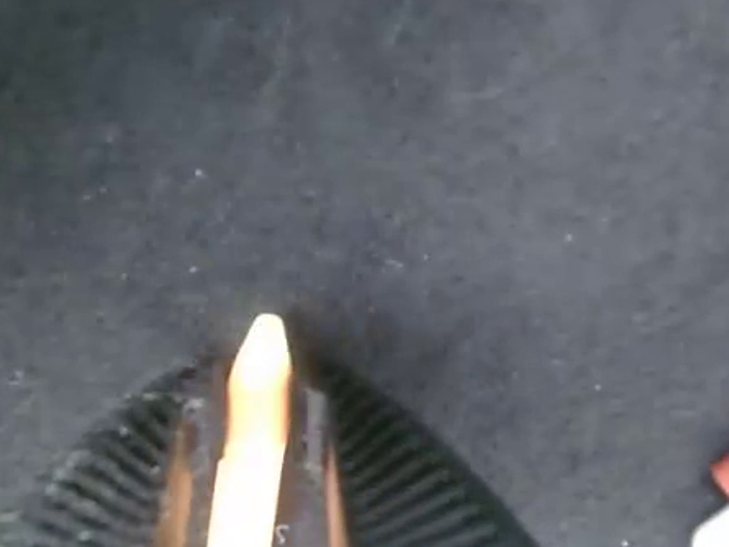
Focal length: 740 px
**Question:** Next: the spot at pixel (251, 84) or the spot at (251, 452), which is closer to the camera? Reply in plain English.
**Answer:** Looking at the spot at pixel (251, 84) and the spot at (251, 452), the camera sits closer to the spot at pixel (251, 84).

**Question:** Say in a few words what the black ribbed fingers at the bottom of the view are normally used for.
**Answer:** Gripping and holding objects

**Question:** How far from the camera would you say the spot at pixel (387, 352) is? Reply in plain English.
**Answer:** Looking through the camera, the spot at pixel (387, 352) is about 11.9 centimetres away.

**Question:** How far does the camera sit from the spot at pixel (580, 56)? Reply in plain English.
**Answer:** The spot at pixel (580, 56) lies at roughly 9.7 centimetres from the camera.

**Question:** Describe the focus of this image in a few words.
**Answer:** Soft and somewhat blurry

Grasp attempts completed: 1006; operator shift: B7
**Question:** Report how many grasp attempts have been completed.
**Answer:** 1006 grasp attempts have been completed.

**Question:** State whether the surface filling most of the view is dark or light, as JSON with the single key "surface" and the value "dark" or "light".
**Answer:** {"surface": "dark"}

